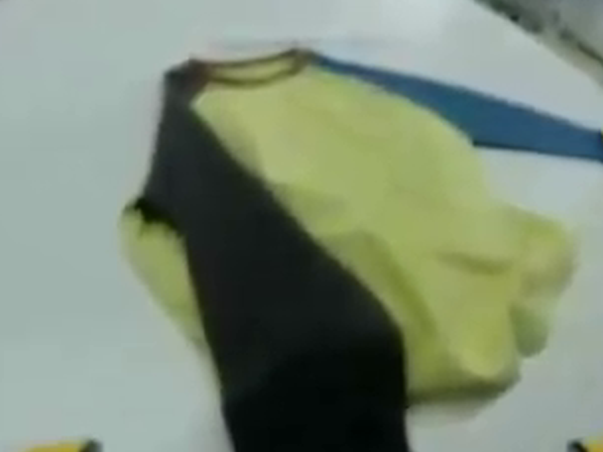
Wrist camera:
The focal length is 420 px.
measured depth of the yellow shirt near x=395, y=213 (cm): 29.8
distance camera to the spot at pixel x=46, y=433 (cm): 17.5
the blue sleeve near x=484, y=106 camera range (cm): 46.9
the spot at pixel x=161, y=330 observed depth (cm): 23.0
distance between the yellow shirt near x=395, y=213 and the blue sleeve near x=484, y=106 (cm): 27.1
the spot at pixel x=80, y=161 distance to camera (cm): 32.1
the spot at pixel x=586, y=26 distance from viewpoint (cm): 363.0
straight-line distance the spot at pixel x=584, y=46 to the spot at pixel x=586, y=26 (cm): 25.0
